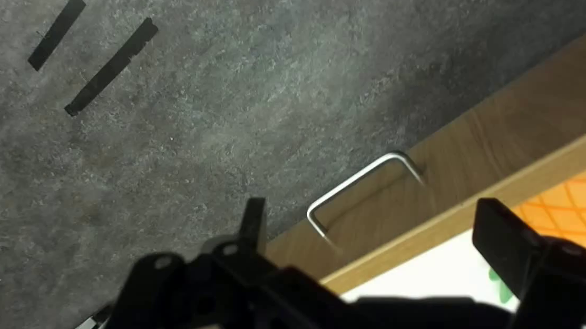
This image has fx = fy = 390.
Which one is closer up, pixel (326, 50) or pixel (266, 154)?
Answer:
pixel (326, 50)
I'd like the distance from the camera to pixel (291, 159). In mm, please. Roughly is fine. Digits only.
Answer:
1167
How far is pixel (497, 59) from me, looking through this camera? In mm, please. Roughly is fine. Digits only.
Answer:
926
the depth at pixel (133, 291)? In mm, please. Roughly is fine. Digits only.
Answer:
98
What's the depth of pixel (434, 31) in this frame? In mm, please. Roughly is fine. Digits only.
Answer:
936
How far is pixel (220, 78) from where the picture was taken? In mm, please. Roughly is fine. Digits only.
Answer:
1123
